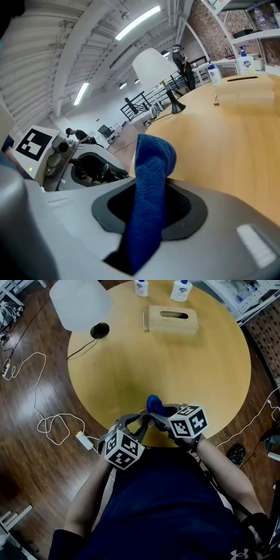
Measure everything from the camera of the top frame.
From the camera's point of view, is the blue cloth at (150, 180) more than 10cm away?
no
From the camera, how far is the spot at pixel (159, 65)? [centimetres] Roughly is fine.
28cm
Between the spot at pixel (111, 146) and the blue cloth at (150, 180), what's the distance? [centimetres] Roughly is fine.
400cm
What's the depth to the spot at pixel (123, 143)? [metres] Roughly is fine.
2.96m
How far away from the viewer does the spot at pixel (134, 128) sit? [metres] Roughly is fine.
3.38m
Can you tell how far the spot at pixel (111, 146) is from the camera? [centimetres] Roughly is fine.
384cm
